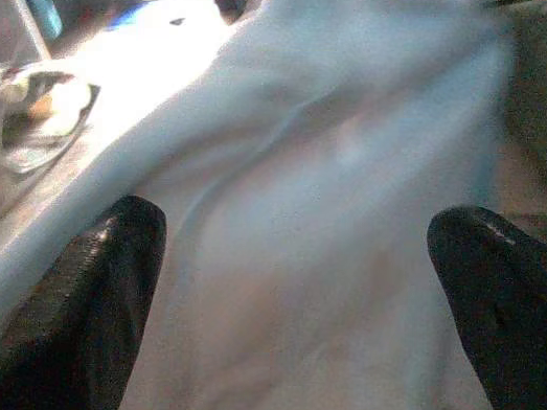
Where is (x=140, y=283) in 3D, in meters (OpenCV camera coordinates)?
(-0.026, 0.016, 0.084)

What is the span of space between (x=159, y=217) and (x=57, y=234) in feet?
0.076

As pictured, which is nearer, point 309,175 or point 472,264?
point 472,264

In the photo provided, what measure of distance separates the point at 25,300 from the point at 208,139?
56mm

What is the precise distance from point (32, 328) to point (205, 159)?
0.061 metres

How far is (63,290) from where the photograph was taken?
0.213ft

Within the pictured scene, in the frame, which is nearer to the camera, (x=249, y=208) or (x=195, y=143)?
(x=195, y=143)

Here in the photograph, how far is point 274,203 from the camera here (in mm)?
139

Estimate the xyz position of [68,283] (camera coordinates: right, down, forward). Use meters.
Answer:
(-0.032, 0.012, 0.066)

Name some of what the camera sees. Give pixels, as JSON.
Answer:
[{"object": "white garment", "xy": [354, 140]}]

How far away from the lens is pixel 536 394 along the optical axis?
2.54 inches

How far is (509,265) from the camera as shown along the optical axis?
71 mm

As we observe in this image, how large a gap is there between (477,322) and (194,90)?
0.082 meters

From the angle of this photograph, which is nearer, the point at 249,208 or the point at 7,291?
the point at 7,291

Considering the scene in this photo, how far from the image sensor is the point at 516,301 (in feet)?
0.228

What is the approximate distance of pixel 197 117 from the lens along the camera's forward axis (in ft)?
0.326

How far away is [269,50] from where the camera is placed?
115 mm

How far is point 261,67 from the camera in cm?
11.6
